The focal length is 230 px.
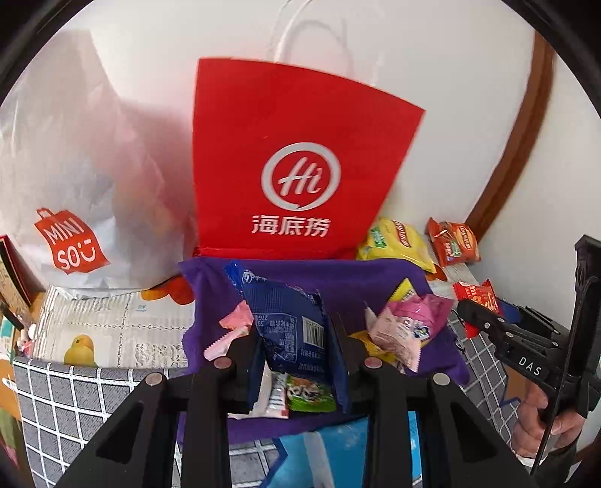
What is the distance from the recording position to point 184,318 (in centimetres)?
25.8

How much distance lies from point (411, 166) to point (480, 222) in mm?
342

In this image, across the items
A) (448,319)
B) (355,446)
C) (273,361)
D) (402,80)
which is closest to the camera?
(273,361)

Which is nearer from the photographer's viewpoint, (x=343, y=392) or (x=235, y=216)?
(x=343, y=392)

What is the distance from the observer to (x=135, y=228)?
0.195 meters

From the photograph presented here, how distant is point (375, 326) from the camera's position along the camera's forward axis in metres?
0.247

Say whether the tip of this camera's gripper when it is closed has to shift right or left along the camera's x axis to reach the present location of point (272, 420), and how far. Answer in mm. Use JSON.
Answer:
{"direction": "left", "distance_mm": 22}

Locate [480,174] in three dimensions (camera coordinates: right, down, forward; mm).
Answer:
(486, -228, 433)

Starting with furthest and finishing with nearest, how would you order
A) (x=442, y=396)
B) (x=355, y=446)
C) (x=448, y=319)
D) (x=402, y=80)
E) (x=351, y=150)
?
(x=448, y=319), (x=402, y=80), (x=351, y=150), (x=355, y=446), (x=442, y=396)

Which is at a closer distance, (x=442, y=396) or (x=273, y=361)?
(x=442, y=396)

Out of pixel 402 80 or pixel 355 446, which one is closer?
pixel 355 446

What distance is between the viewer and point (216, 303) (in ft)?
0.860

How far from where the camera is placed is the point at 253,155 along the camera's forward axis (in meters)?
0.205

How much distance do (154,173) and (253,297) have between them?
225 mm

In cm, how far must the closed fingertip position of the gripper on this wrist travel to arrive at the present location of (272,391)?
11.3

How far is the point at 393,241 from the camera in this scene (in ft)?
1.286

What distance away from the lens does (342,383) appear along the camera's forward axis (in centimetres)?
7.1

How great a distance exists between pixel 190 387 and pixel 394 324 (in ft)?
0.809

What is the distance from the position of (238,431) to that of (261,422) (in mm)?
24

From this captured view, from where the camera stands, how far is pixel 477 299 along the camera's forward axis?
16.3 centimetres

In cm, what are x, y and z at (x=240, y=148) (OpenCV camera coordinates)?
(-5.2, -10.6, 19.6)

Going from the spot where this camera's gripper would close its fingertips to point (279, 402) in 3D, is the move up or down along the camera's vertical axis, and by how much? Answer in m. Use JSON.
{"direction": "down", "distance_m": 0.102}

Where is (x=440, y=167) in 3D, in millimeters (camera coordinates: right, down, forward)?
(311, -201, 400)

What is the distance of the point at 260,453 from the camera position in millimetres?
168

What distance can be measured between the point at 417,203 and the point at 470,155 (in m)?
0.195

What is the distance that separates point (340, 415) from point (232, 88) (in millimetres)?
312

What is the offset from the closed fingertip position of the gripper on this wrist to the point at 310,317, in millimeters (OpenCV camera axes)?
(7, -9, -29)
